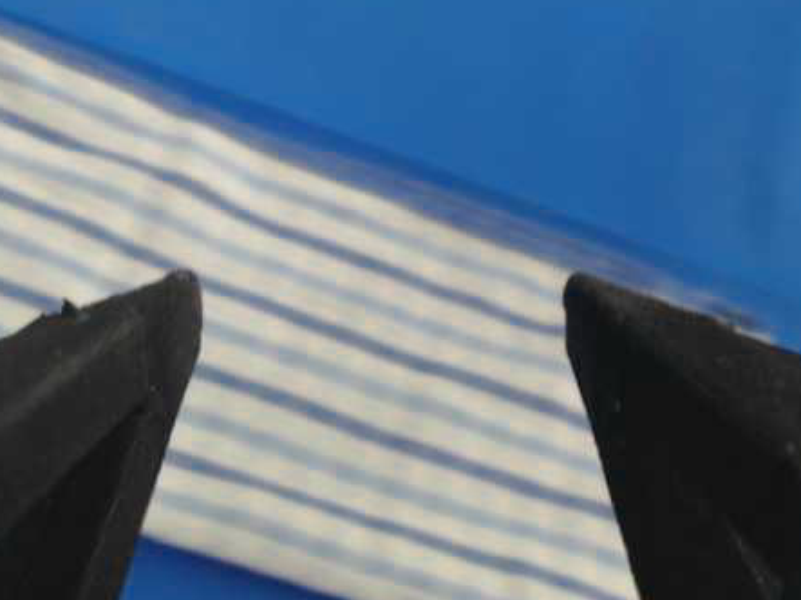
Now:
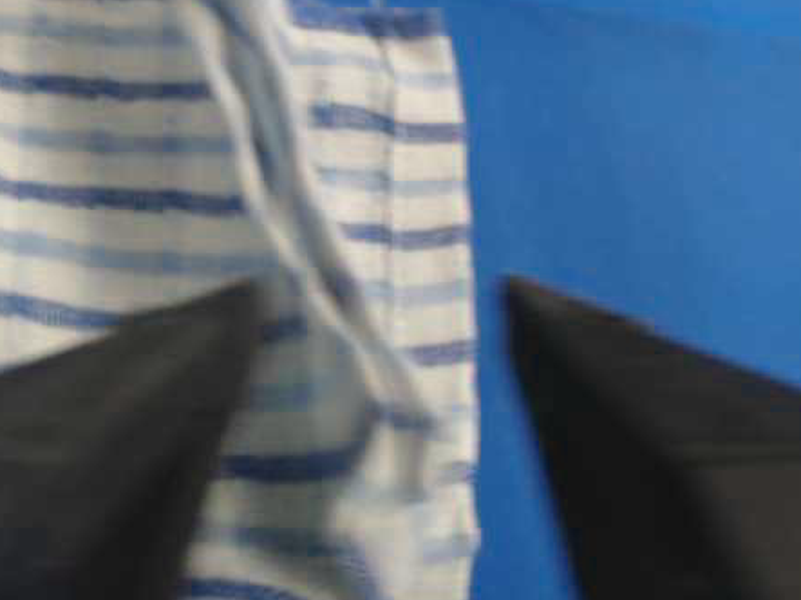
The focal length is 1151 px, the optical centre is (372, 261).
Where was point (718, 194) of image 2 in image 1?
out of view
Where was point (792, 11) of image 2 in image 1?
out of view
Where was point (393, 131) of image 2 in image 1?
hidden
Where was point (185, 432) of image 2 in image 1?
on the gripper
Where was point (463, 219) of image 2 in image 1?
hidden
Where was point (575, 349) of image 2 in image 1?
on the gripper
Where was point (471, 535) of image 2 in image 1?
out of view
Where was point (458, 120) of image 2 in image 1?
hidden
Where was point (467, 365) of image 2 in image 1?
hidden
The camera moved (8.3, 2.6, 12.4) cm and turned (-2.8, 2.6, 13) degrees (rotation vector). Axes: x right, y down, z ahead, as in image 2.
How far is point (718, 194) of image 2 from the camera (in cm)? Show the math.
In image 1: out of view, so can't triangulate
Depth ~ 27.4 cm
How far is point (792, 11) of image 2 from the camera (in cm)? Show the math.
In image 1: out of view, so can't triangulate
Depth ~ 30.9 cm
